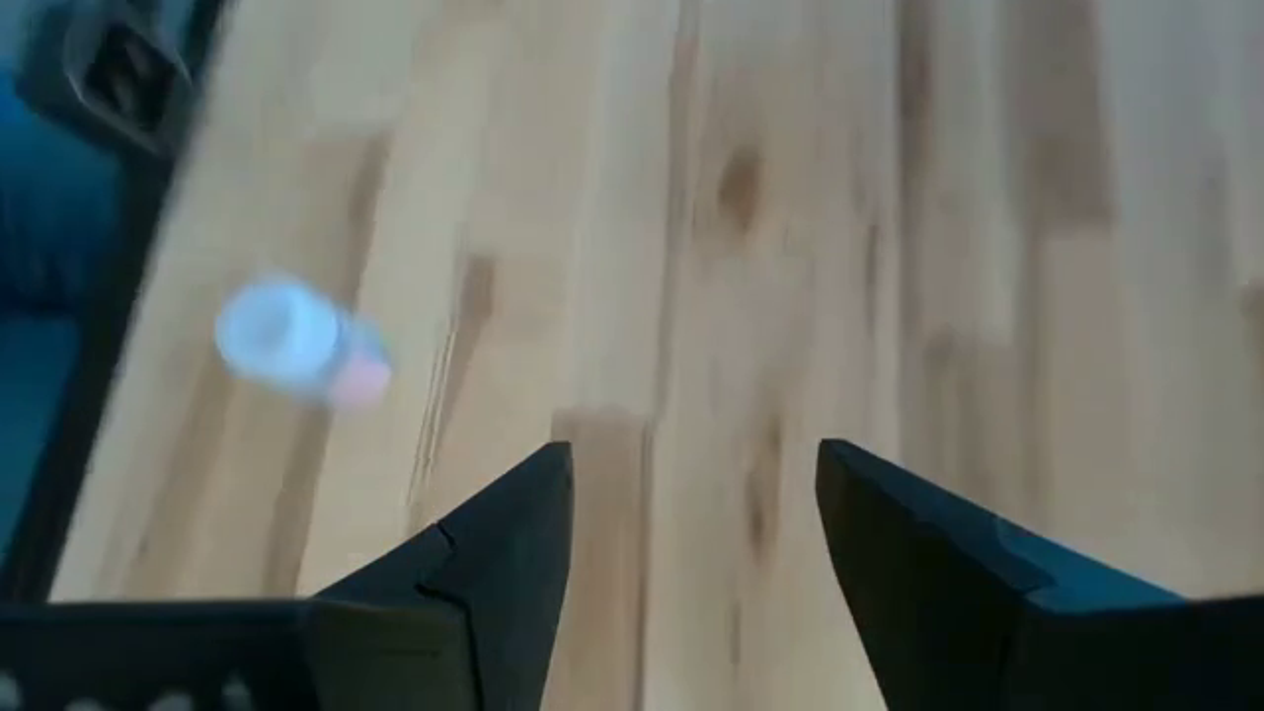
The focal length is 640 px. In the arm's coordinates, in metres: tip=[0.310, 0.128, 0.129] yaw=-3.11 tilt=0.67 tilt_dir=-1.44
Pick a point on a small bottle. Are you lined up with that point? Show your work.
Small bottle: at (297, 344)
Going straight down, the gripper lands at: (701, 519)
Gap right in the picture ≈ -0.126 m
Gap up in the picture ≈ 0.049 m
Picture right, in the arm's axes = (cos(yaw), sin(yaw)) = (cos(-3.11), sin(-3.11)) = (-1.000, -0.032)
Picture up, in the arm's axes = (-sin(yaw), cos(yaw)) = (0.032, -1.000)
Move = gap right × picture right + gap up × picture up = -0.126 × (-1.000, -0.032) + 0.049 × (0.032, -1.000) = (0.128, -0.045) m
New position = tip + move = (0.310, 0.128) + (0.128, -0.045) = (0.438, 0.083) m
Distance to move = √(0.128² + (-0.045)²) = 0.136 m
Lined up (within 0.02 m)? 0.136 ≥ 0.02, so no
